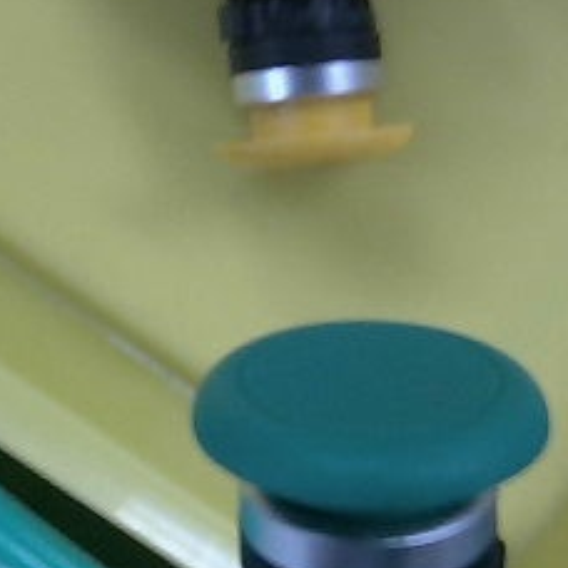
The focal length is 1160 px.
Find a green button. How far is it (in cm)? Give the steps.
Location: (355, 417)
Opposite edges: (195, 419), (546, 419)
Apparent size = 546 - 195 = 351 px
Physical size ≈ 4.0 cm
Distance from the camera = focal length × physical size / apparent size = 1160 × 4.0 / 351 = 13.2 cm
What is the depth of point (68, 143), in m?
0.244
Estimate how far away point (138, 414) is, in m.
0.240
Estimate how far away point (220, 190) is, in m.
0.247
